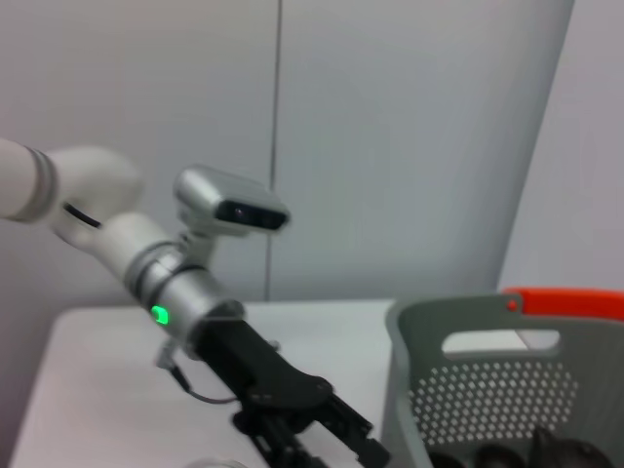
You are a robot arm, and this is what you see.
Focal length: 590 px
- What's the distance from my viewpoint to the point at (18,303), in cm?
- around 76 cm
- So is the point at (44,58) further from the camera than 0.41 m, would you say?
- yes
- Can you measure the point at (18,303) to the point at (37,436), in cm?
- around 24 cm
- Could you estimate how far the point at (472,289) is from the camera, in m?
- around 0.86 m
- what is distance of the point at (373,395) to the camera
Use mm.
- around 655 mm
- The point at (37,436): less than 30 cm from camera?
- no
